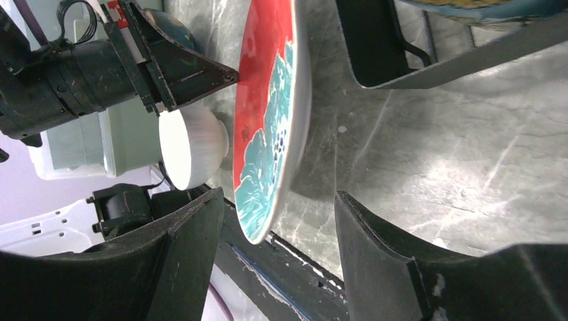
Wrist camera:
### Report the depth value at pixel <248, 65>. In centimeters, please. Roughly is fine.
29 cm

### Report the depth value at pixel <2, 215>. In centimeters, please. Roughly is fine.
59 cm

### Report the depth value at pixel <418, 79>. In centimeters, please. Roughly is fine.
12 cm

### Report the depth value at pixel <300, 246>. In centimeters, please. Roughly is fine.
30 cm

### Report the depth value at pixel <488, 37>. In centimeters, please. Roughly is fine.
15 cm

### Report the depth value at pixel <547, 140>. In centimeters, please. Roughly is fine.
14 cm

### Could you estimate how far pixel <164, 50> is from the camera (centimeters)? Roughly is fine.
27 cm

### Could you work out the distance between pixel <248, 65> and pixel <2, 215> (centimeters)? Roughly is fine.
65 cm

